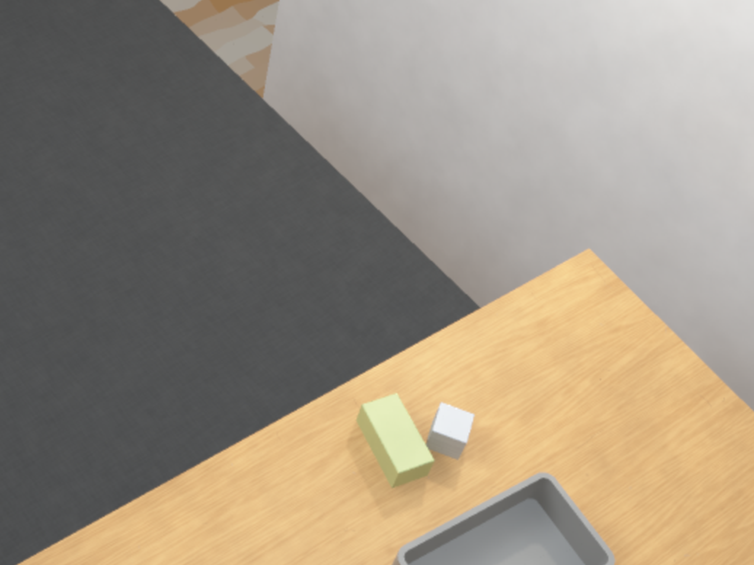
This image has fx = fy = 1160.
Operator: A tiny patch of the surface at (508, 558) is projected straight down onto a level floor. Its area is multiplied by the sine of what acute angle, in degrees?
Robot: 90
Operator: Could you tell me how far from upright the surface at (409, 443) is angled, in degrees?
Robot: 90
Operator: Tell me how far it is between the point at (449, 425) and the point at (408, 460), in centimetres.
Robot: 5.3
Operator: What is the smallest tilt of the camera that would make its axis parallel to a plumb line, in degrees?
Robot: 39
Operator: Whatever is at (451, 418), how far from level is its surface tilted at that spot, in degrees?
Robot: 0
